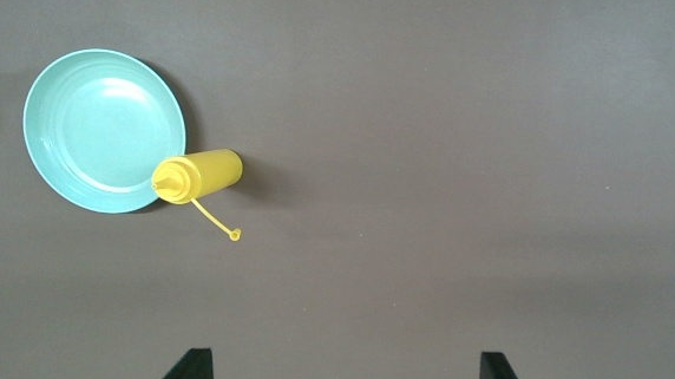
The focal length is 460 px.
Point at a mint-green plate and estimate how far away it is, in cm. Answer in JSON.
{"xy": [102, 129], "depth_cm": 57.3}
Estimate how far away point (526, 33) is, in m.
0.55
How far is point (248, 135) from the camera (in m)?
0.58
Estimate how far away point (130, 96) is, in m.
0.56
